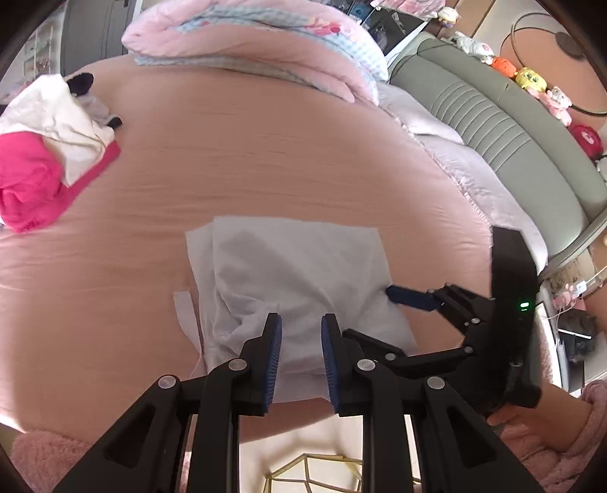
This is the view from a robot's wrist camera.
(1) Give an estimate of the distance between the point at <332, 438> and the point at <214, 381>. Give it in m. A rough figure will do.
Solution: Close to 0.67 meters.
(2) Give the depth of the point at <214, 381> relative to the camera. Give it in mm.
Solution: I'd estimate 67 millimeters.
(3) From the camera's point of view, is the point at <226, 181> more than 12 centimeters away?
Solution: Yes.
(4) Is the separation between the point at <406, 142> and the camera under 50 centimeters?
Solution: No.
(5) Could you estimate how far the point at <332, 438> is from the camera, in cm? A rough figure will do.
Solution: The camera is 53 centimeters from the point at <332, 438>.
